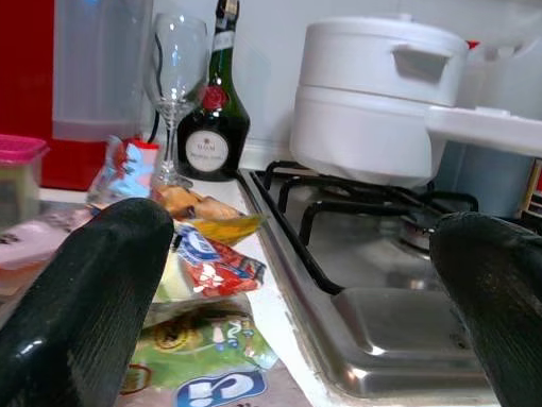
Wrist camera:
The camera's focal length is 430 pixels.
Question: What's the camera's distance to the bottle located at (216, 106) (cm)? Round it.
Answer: 56

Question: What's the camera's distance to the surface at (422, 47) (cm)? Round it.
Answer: 43

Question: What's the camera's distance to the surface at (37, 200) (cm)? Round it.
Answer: 32

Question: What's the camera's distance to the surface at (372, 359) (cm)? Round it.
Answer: 21

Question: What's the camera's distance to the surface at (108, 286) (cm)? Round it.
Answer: 7

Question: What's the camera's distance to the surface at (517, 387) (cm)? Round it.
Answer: 8

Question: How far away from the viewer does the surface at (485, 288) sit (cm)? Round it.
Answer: 8

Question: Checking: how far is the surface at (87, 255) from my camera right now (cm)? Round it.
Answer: 7

